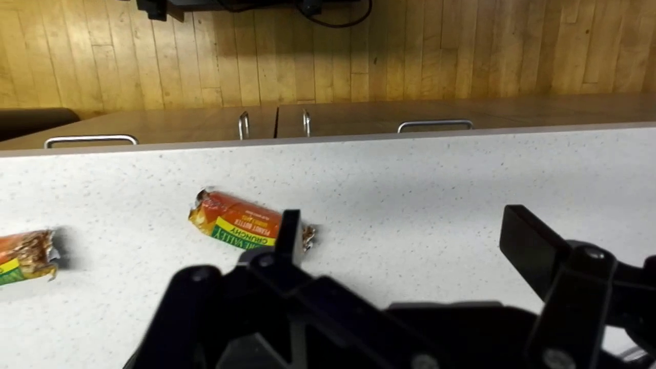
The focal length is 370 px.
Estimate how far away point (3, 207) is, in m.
0.346
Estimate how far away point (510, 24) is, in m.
1.223
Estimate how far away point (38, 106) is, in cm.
112.1
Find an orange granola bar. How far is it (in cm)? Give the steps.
Pixel: (238, 218)
Endpoints: (227, 242), (242, 200)
Apparent size = √((242 − 227)² + (242 − 200)²) = 45 px
Actual size ≈ 4.2 cm
Distance = focal length × actual size ÷ apparent size = 370 × 4.2 ÷ 45 = 34.5 cm
